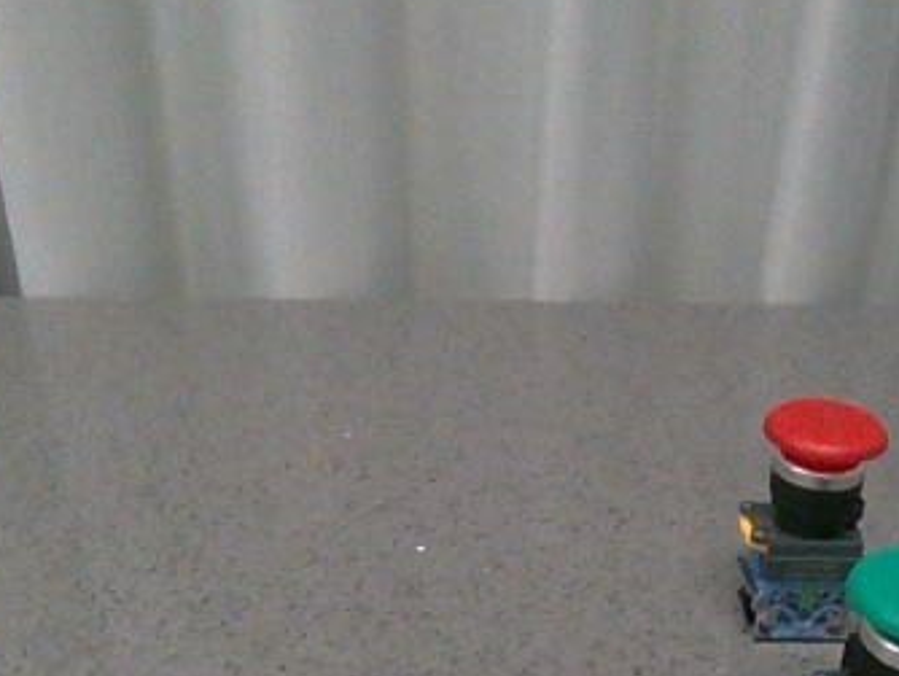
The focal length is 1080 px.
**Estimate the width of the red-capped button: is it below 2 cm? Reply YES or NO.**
NO

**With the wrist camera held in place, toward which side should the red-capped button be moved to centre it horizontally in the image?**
left

